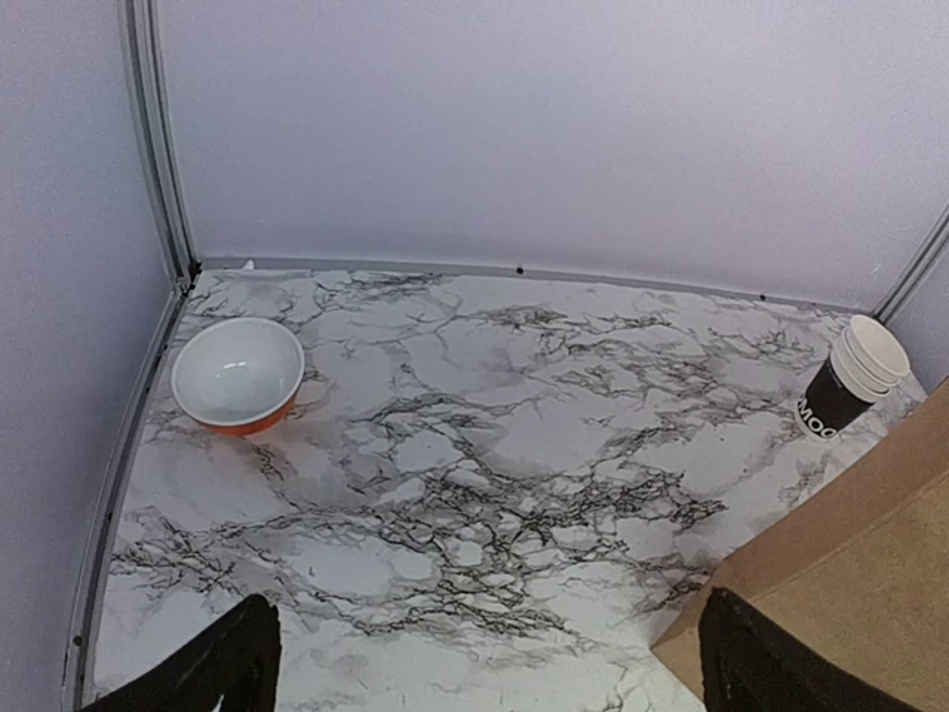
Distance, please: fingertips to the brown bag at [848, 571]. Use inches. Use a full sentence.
The Euclidean distance from the gripper fingertips to the brown bag at [848, 571] is 7.7 inches.
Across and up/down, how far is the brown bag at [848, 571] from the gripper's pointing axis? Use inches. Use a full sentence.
To center the brown bag at [848, 571] on the tool axis, the gripper moves 6.7 inches to the right and 3.0 inches down.
